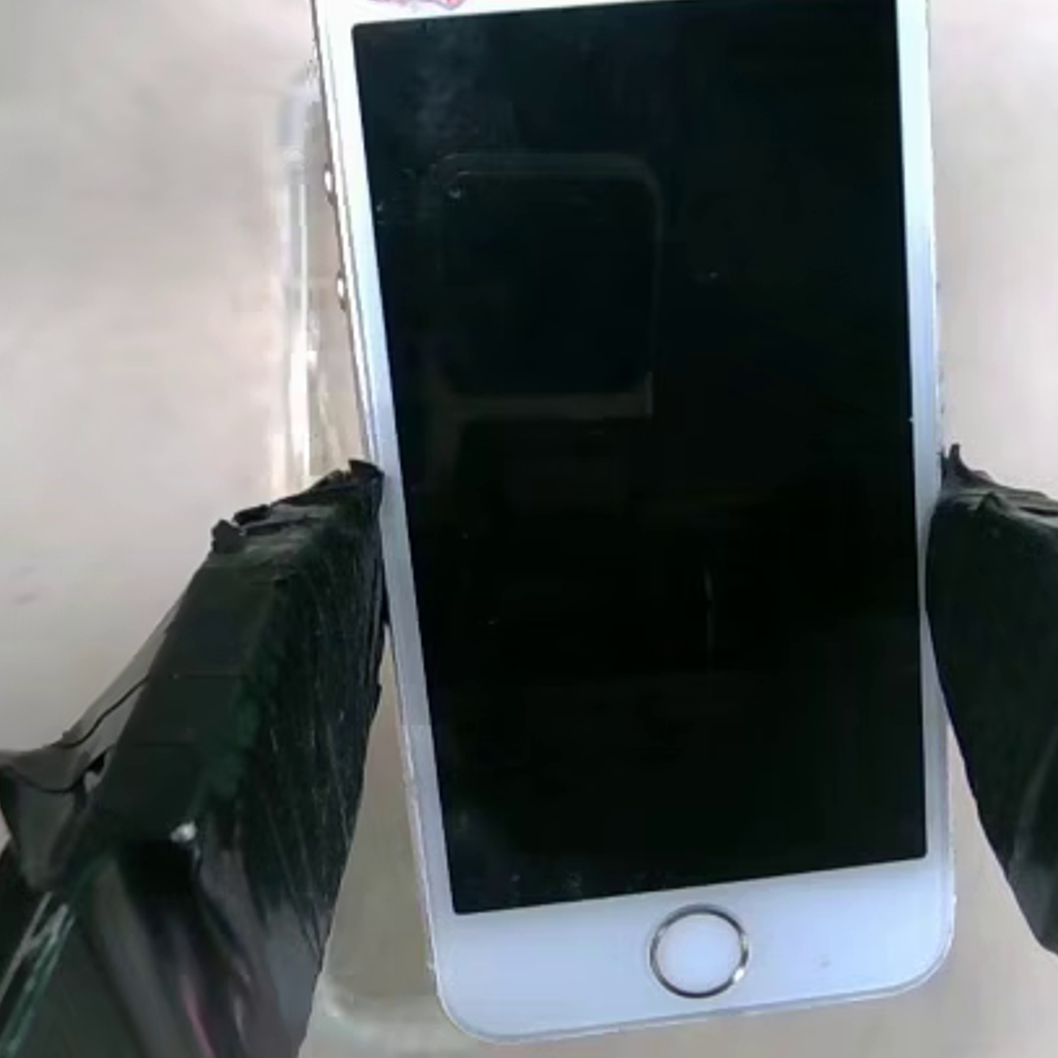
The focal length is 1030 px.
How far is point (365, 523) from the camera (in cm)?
9.0
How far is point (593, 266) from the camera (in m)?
0.094
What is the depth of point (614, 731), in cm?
9.6
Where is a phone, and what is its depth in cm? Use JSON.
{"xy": [640, 435], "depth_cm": 9.5}
